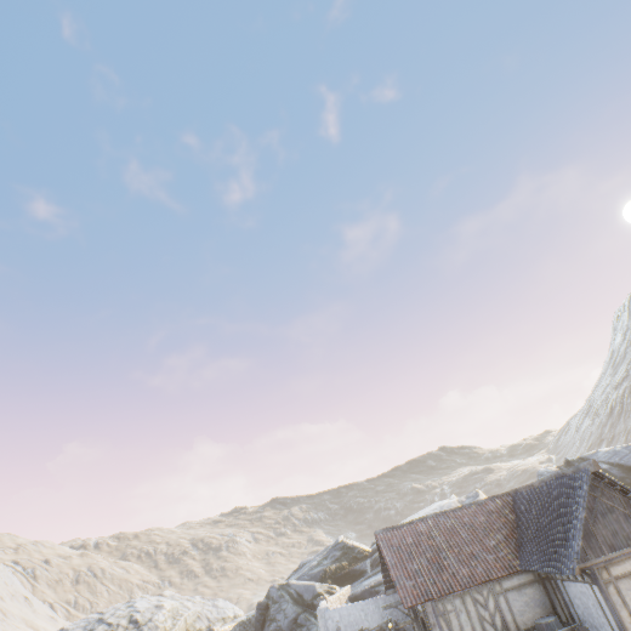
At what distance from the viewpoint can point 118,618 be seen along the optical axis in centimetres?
3281

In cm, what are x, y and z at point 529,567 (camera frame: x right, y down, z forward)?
(898, 1055, 1535)

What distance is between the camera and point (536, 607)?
15.5 m

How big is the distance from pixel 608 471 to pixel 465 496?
13025 mm

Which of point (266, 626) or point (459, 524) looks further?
point (266, 626)

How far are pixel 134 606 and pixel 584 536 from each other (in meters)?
38.5

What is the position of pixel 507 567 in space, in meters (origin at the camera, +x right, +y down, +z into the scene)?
(8.54, 11.16, 16.28)

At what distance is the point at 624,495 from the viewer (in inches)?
550

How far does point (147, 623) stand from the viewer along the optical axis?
3135cm

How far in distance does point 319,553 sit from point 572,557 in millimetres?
31584

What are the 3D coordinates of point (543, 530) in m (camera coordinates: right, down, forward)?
(9.62, 9.11, 15.52)

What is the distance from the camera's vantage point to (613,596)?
40.5 ft

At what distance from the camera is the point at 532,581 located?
52.3 feet

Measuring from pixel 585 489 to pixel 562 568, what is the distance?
9.54 feet

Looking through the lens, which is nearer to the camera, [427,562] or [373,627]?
[427,562]

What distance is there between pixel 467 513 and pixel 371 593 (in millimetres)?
14127

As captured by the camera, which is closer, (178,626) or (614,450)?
(614,450)

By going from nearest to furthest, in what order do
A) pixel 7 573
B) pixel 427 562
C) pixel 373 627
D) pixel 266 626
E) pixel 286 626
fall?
pixel 427 562
pixel 373 627
pixel 286 626
pixel 266 626
pixel 7 573

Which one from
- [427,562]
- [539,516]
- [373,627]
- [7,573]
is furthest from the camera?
[7,573]

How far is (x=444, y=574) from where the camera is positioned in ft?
54.6

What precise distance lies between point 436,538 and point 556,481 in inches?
254

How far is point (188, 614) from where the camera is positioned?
34.3 m

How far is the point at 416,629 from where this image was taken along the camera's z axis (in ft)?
61.6
